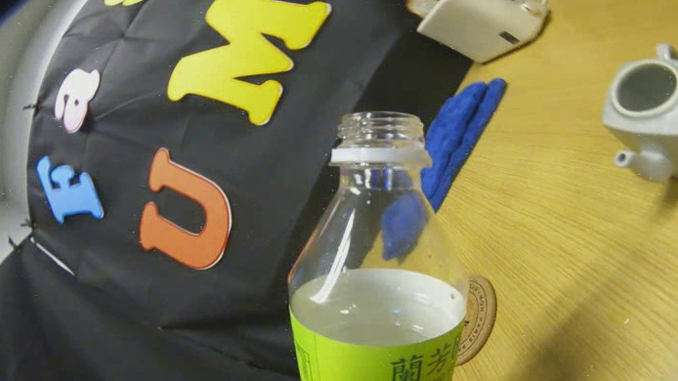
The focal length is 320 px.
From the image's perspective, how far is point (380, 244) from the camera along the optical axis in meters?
0.085

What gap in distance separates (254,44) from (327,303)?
2.211 feet

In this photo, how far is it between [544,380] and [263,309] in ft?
2.370

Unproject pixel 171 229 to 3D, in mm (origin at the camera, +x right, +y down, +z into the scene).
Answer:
(-431, 87, 716)

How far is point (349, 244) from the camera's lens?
0.087m

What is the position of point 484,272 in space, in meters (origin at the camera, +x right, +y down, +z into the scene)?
(0.133, 0.080, 0.254)

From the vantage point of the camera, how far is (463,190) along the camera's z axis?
388mm

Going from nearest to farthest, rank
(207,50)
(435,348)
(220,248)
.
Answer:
(435,348), (207,50), (220,248)

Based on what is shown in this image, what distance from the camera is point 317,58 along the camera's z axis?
0.593 m

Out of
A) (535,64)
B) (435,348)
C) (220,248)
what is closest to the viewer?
(435,348)

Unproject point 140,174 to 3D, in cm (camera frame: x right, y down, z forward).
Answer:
(-51.8, -8.1, 70.3)

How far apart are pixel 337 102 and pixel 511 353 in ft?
1.848

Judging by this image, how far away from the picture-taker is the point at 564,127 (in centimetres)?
24.0

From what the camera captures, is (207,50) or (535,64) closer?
(535,64)

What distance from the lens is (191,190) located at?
0.688m

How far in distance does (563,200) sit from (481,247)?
4.20 inches

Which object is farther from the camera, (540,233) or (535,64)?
(535,64)

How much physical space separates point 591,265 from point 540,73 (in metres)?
0.306

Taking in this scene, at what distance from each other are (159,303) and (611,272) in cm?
97.2

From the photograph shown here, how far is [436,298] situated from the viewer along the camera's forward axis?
7.9cm

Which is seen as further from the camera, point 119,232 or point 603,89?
point 119,232

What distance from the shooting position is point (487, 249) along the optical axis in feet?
0.890

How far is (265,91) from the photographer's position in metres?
0.613
